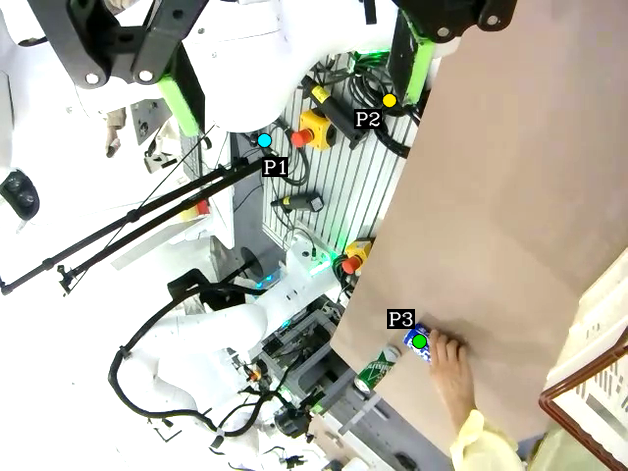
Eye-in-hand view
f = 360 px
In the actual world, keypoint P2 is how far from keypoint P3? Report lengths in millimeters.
About 520mm
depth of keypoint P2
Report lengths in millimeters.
About 648mm
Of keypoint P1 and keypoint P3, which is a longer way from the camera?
Keypoint P1
